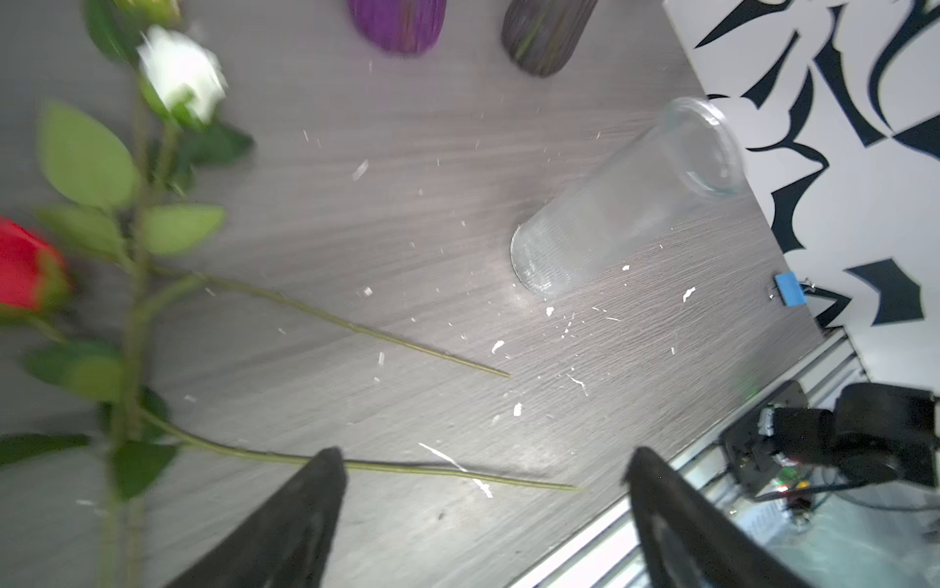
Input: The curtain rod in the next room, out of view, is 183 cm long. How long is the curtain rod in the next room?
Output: 183 cm
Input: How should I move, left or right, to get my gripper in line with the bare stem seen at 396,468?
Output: Left.
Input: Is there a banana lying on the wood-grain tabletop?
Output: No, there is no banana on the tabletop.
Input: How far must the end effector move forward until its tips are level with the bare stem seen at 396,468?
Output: 4.5 inches.
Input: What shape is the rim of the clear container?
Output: The rim is round.
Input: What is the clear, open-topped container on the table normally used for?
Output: Holding drinks
